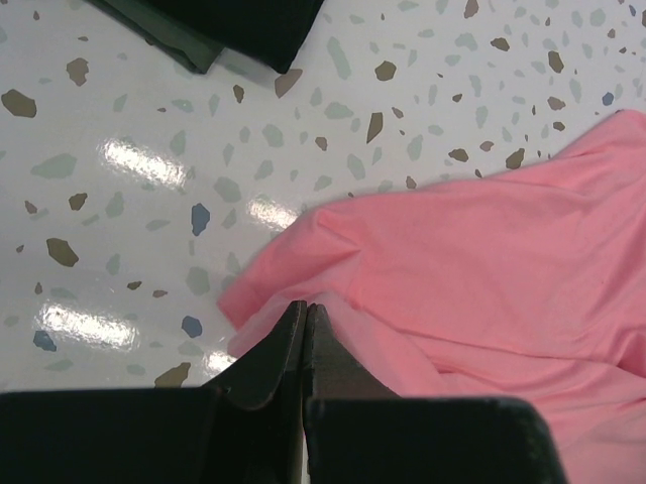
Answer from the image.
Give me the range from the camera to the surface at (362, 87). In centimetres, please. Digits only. 30.1
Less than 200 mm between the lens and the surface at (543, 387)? No.
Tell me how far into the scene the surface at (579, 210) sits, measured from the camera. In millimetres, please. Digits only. 365
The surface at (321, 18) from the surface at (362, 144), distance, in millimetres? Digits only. 97
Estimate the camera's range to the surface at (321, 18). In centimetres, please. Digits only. 29.0
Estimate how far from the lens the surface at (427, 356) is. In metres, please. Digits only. 0.319
